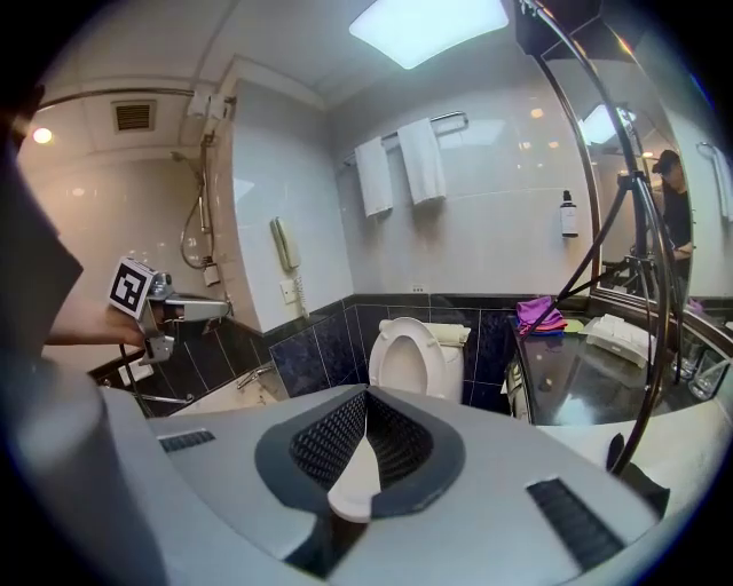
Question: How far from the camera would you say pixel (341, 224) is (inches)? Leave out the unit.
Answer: 37.1

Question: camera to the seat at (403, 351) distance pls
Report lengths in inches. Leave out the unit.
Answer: 27.8

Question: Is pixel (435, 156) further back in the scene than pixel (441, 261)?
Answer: Nope.

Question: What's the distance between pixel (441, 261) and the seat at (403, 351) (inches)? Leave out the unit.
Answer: 16.6

